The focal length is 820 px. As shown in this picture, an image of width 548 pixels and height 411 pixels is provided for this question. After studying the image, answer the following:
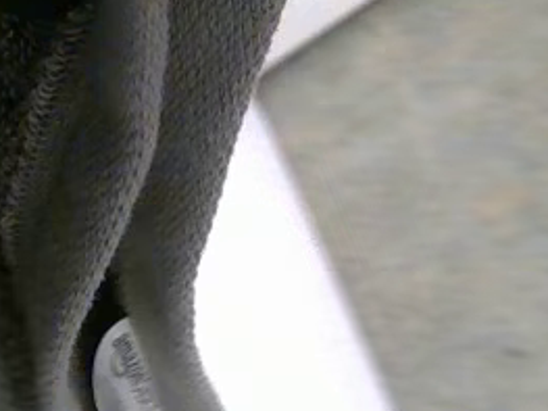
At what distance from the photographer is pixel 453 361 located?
0.654 metres

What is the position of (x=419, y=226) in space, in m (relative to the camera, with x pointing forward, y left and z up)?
(0.710, -0.119, -0.015)

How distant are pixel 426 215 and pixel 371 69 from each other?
0.543 feet

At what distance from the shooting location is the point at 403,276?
0.699m

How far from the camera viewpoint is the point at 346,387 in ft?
1.933

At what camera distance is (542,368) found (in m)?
0.622

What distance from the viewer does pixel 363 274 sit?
28.21 inches

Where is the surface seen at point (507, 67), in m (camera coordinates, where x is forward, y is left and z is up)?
(0.727, -0.200, 0.120)

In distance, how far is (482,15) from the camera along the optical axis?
75.8 centimetres

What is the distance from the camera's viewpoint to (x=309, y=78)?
82.9 cm

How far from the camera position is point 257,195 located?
0.650 m

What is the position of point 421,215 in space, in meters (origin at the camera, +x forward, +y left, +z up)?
(0.712, -0.122, -0.007)

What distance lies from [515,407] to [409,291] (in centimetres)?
11.8

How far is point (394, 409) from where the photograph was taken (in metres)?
0.657
